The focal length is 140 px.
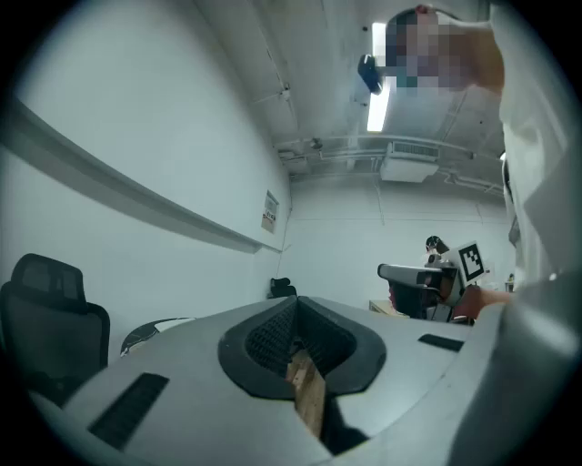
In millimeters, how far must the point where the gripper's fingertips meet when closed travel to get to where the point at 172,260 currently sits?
1158

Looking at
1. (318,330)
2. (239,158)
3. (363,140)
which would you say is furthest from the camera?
(363,140)

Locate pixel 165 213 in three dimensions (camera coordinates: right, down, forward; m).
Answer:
(-0.902, -0.137, 0.770)

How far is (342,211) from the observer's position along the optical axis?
8.153 feet

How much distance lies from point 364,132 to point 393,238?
1799 mm

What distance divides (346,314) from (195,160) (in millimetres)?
1226

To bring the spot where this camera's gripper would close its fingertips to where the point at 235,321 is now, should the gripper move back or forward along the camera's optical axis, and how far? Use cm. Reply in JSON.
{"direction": "back", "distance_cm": 3.8}

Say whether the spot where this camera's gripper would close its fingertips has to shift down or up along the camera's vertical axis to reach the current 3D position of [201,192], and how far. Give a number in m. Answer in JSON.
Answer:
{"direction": "up", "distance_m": 0.363}

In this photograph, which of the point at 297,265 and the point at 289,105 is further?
the point at 297,265

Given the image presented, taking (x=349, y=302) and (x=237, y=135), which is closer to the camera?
(x=237, y=135)

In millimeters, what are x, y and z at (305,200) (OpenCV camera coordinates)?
(283, -659, 2777)

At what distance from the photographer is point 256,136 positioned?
1.58 metres

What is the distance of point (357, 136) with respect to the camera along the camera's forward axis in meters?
1.66

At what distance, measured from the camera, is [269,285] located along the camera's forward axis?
2161 millimetres

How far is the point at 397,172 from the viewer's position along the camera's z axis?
194.9 centimetres

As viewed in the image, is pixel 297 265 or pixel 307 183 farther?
pixel 307 183

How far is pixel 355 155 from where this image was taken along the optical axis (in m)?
2.16

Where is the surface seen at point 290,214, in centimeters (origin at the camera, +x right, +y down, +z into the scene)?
(-1.7, -37.1, 276.7)

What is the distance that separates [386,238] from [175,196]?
9.189 ft

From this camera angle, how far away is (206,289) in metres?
1.12

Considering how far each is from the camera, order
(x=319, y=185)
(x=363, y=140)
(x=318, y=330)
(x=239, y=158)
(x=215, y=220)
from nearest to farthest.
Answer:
(x=318, y=330)
(x=215, y=220)
(x=239, y=158)
(x=363, y=140)
(x=319, y=185)

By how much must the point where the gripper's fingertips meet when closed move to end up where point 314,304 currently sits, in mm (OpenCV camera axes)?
(9, 1, -14)

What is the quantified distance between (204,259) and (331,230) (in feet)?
6.68

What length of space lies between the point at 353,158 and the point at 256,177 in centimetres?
183.0

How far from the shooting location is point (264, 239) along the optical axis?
1894 mm

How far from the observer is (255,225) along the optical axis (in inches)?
66.07

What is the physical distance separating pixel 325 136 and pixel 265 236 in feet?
5.79
